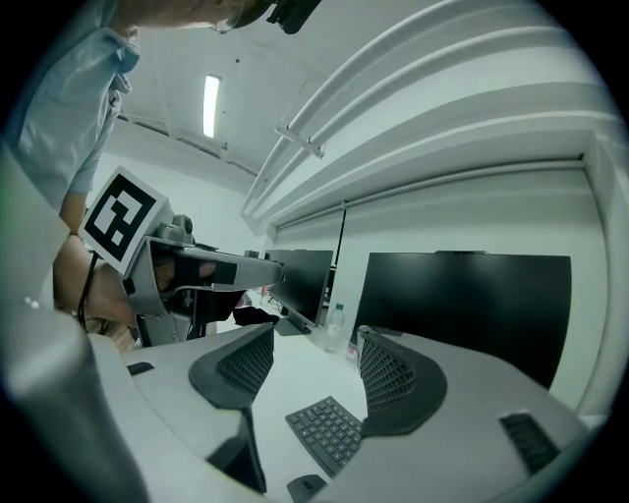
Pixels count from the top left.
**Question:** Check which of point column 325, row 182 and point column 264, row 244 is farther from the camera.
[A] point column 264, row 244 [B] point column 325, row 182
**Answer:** [A] point column 264, row 244

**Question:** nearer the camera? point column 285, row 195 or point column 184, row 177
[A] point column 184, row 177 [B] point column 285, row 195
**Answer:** [B] point column 285, row 195

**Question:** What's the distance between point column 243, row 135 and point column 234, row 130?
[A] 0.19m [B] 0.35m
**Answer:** [A] 0.19m

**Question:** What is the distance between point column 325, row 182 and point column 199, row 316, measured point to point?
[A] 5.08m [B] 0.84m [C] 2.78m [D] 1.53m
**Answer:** [D] 1.53m

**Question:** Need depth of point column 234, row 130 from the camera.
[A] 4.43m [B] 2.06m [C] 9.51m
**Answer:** [B] 2.06m

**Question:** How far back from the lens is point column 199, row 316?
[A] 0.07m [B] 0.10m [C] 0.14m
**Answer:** [C] 0.14m

